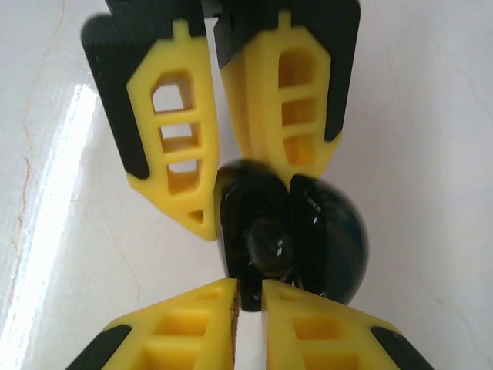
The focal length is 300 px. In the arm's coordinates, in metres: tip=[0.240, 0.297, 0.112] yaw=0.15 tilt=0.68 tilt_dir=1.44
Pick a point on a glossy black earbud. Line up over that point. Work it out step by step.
Glossy black earbud: at (265, 245)
Spot straight below the gripper: (249, 293)
Error right in the picture ≈ -0.001 m
Error up in the picture ≈ 0.015 m
Picture right, in the arm's axes = (cos(yaw), sin(yaw)) = (cos(0.15), sin(0.15)) = (0.989, 0.149)
Picture up, in the arm's axes = (-sin(yaw), cos(yaw)) = (-0.149, 0.989)
Move = error right × picture right + error up × picture up = -0.001 × (0.989, 0.149) + 0.015 × (-0.149, 0.989) = (-0.003, 0.015) m
Goal = tip + move = (0.240, 0.297) + (-0.003, 0.015) = (0.237, 0.312) m
Distance to move = √((-0.003)² + 0.015²) = 0.015 m
Already lined up (within 0.02 m)? 0.015 < 0.02, so yes
